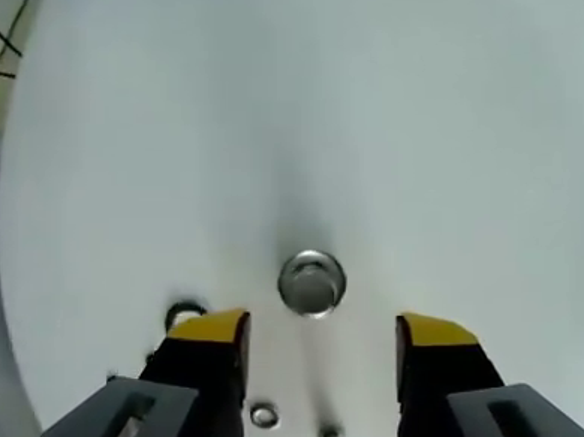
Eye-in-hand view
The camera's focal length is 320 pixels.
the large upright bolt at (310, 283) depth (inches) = 4.7
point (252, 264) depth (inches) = 7.4
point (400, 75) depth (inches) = 7.8
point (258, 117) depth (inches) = 7.9
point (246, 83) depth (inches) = 8.0
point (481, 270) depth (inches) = 7.0
